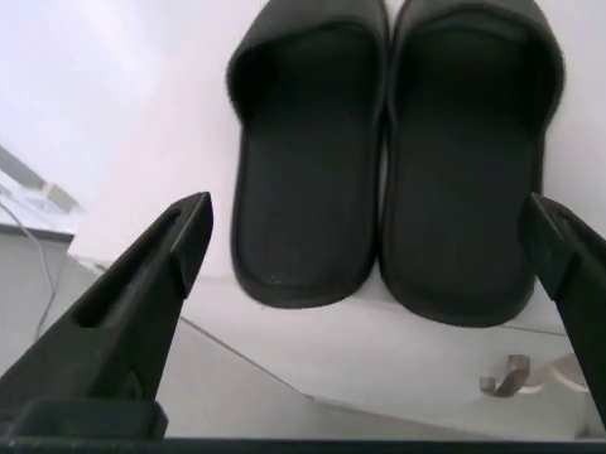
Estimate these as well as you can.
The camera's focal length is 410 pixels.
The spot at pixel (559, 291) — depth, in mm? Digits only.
99
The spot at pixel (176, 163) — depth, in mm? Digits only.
275
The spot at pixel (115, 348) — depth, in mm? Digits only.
74
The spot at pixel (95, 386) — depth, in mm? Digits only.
68
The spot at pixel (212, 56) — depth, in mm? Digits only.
315
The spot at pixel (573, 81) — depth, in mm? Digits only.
268
